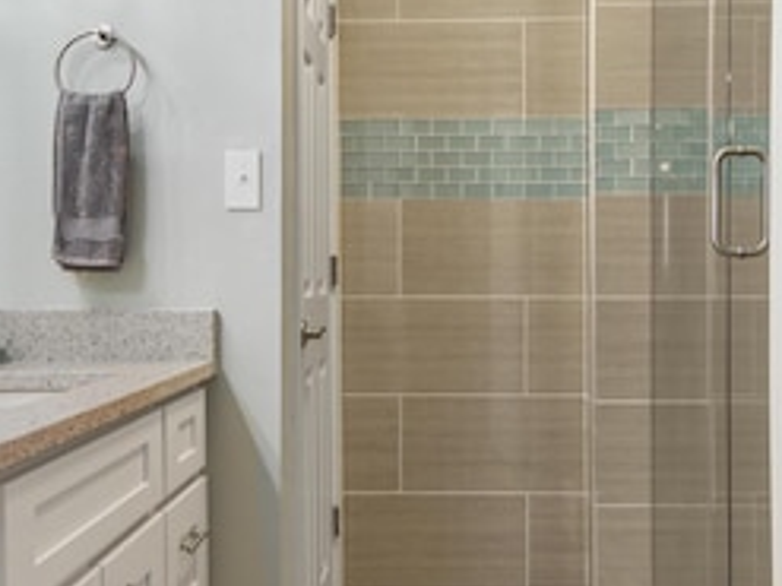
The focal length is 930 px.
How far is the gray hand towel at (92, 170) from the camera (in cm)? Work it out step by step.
Edge pixels: (92, 92), (92, 271)
True span ≈ 35.0 cm
Apparent span = 271 − 92 = 179 px
Distance from the camera = focal length × true span ÷ apparent span = 930 × 35.0 ÷ 179 = 181.8 cm
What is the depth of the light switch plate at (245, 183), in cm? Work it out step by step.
Edge pixels: (243, 148), (242, 212)
True span ≈ 12.8 cm
Apparent span = √((243 − 242)² + (212 − 148)²) = 64 px
Distance from the camera = focal length × true span ÷ apparent span = 930 × 12.8 ÷ 64 = 186.0 cm
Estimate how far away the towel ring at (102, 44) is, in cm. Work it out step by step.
Edge pixels: (53, 63), (143, 63)
True span ≈ 18.3 cm
Apparent span = 143 − 53 = 90 px
Distance from the camera = focal length × true span ÷ apparent span = 930 × 18.3 ÷ 90 = 189.1 cm
